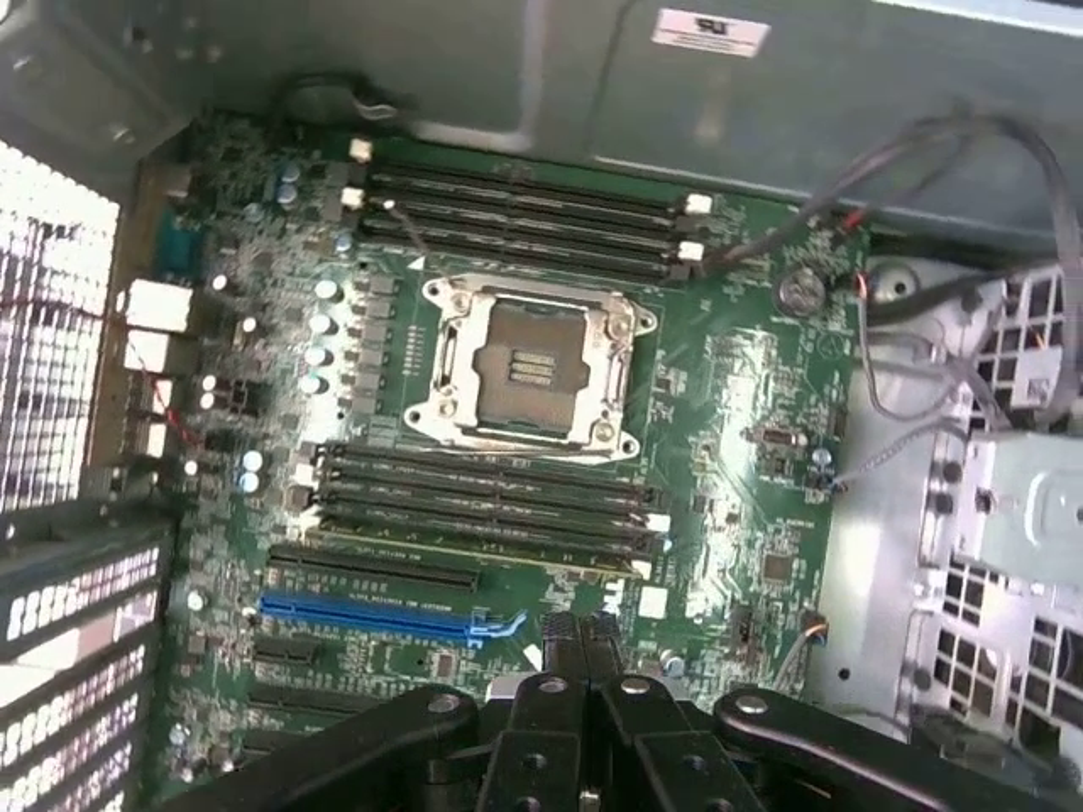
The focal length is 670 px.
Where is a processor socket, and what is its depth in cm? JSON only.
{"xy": [532, 362], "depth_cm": 29.2}
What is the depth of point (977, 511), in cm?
22.5
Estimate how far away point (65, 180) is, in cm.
22.0
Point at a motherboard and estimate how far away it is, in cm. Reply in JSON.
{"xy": [479, 406], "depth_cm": 28.9}
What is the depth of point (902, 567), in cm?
31.8
